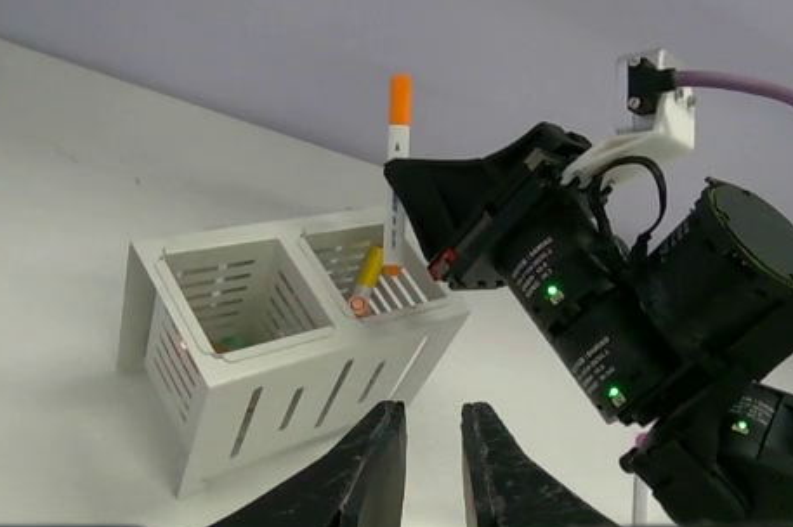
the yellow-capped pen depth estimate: 50 centimetres.
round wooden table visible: No.
